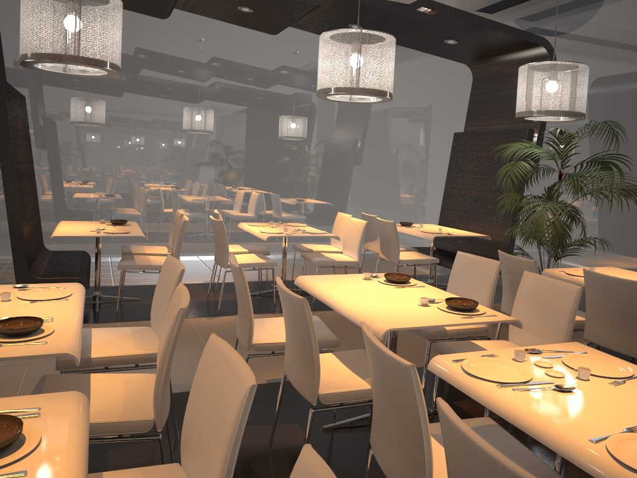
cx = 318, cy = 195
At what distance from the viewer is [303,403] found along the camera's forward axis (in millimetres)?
3290

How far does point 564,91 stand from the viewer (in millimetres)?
5002

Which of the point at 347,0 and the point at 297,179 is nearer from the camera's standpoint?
the point at 347,0

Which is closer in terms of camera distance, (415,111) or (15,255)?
(15,255)

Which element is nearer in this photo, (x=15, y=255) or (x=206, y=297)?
(x=15, y=255)

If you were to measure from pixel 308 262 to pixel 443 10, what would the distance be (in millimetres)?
4003

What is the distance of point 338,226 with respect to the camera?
6.63 m

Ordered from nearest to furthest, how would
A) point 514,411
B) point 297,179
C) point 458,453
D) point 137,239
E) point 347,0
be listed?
1. point 458,453
2. point 514,411
3. point 347,0
4. point 137,239
5. point 297,179

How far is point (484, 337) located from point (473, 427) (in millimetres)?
1513

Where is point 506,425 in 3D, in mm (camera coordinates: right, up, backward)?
(1073, -1309, -3136)

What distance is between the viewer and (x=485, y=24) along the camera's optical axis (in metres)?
5.92

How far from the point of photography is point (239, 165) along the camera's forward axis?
806cm

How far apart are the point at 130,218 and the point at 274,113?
2.55 meters

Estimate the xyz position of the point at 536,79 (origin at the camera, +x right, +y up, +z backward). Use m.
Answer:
(2.02, 1.07, -5.10)

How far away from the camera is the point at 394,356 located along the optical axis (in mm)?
1643

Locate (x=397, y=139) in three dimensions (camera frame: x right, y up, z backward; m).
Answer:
(1.30, 0.93, -9.02)

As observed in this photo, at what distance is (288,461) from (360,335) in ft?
6.98

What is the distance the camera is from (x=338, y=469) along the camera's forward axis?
8.50 feet

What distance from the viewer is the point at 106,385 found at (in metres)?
2.29

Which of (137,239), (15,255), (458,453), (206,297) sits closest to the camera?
(458,453)

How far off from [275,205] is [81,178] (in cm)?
272

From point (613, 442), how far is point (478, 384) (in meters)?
0.46

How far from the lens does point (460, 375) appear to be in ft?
6.34
